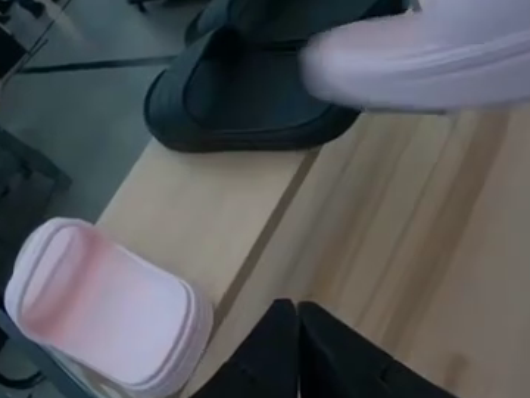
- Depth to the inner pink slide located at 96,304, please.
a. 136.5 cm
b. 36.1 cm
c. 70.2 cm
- b
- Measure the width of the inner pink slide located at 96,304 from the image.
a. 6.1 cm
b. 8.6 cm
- b
